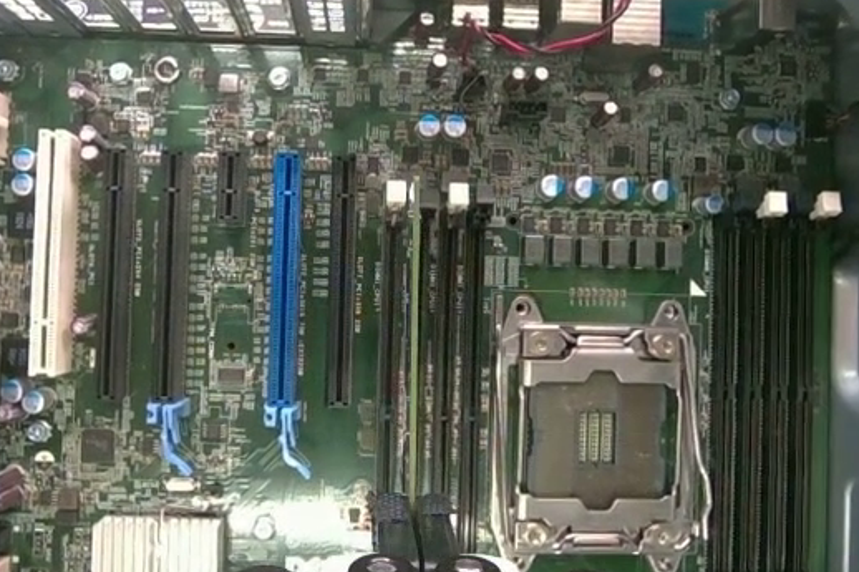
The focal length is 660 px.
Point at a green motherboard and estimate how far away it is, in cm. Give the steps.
Pixel: (430, 214)
Edge pixels: (0, 349), (825, 343)
Size in pixels = sqrt((825 - 0)^2 + (349 - 343)^2) = 825 px
Real size: about 30.9 cm
Distance from the camera = focal length * real size / size in pixels = 660 * 30.9 / 825 = 24.7 cm
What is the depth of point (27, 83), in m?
0.242
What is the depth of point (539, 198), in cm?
24.6
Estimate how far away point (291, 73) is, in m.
0.245
